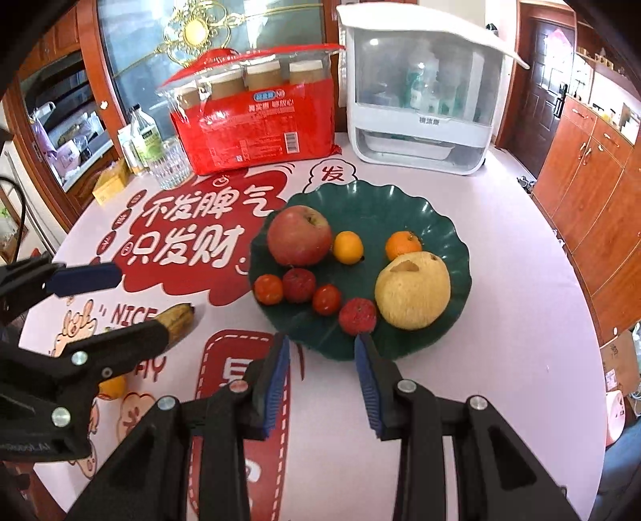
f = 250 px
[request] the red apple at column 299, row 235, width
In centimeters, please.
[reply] 6.8
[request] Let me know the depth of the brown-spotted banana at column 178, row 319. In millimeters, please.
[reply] 218
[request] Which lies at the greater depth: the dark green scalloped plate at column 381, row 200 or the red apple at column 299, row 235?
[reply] dark green scalloped plate
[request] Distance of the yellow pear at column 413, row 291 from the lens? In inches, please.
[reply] 7.1
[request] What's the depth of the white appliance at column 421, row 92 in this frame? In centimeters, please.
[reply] 27.6
